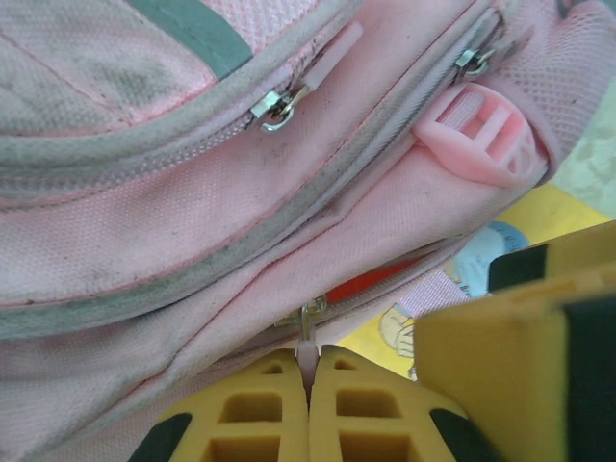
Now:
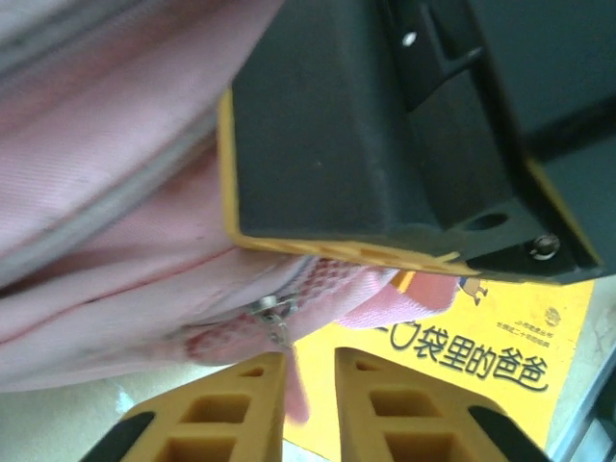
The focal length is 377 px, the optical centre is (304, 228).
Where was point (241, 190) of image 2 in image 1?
moved
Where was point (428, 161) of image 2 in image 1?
moved
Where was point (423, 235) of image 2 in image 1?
moved
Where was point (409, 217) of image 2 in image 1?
moved
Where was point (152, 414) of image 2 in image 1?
on the gripper
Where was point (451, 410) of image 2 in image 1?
on the gripper
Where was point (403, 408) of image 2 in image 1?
on the gripper
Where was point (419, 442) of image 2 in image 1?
on the gripper
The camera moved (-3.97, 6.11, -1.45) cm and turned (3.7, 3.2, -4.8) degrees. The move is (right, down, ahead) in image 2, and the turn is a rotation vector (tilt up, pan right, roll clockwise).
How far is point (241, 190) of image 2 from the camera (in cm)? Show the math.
Match in image 1: it moved, so can't triangulate
Estimated depth ≈ 6.5 cm
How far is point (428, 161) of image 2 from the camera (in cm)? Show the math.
Match in image 1: it moved, so can't triangulate
Estimated depth ≈ 4.7 cm
